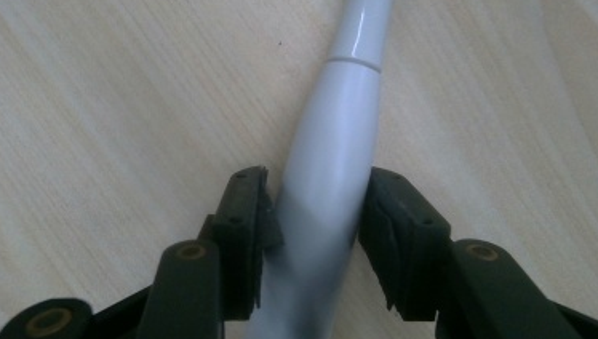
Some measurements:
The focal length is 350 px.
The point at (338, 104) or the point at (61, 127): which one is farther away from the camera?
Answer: the point at (61, 127)
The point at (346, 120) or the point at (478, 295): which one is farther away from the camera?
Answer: the point at (346, 120)
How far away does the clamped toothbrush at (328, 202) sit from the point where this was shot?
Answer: 3 inches
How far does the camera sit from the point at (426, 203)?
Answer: 3 inches
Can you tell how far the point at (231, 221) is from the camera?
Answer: 3 inches
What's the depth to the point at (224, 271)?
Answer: 3 inches
